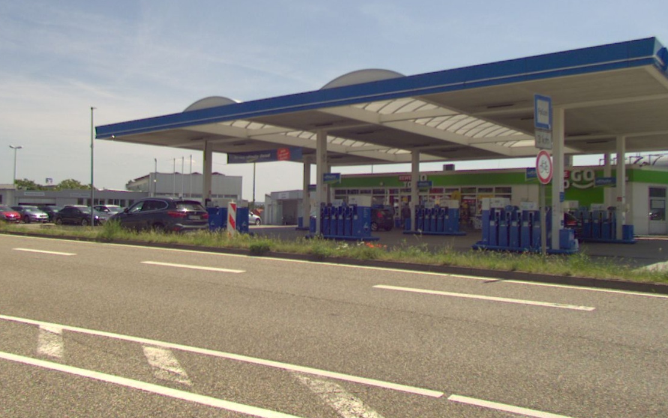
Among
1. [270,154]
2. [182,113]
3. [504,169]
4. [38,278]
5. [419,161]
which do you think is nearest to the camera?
[38,278]

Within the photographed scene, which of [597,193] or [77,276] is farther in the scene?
[597,193]

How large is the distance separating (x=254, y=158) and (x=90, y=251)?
16.3 m

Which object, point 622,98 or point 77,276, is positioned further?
point 622,98

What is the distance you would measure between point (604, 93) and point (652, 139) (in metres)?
13.2

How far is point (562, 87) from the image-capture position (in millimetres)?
19181

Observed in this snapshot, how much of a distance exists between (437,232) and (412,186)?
312 centimetres

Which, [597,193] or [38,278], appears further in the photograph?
[597,193]

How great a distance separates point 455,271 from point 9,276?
26.7 feet

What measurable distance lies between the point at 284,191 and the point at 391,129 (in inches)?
1264

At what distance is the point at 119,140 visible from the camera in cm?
3210

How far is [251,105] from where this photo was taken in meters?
24.0

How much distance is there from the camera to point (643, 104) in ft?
72.4

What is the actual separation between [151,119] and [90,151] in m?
13.6

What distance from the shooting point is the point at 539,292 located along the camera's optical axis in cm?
881

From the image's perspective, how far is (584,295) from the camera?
28.0 feet

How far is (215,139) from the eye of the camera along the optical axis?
104ft

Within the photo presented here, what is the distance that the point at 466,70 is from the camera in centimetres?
1856

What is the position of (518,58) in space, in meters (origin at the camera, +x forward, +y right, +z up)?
(17.60, 5.21, 4.18)

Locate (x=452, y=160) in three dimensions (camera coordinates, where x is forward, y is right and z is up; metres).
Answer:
(41.99, 8.01, 3.25)

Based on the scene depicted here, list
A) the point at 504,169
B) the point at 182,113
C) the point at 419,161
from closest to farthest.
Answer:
the point at 182,113
the point at 419,161
the point at 504,169

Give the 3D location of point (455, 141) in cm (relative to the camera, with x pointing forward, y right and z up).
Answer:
(3188, 625, 341)

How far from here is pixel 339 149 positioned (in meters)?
37.5
